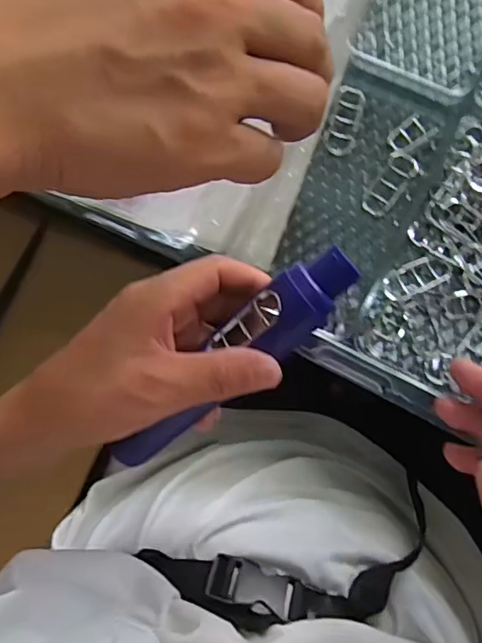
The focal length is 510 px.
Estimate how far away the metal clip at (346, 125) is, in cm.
39.3
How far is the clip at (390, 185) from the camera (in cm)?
38.5
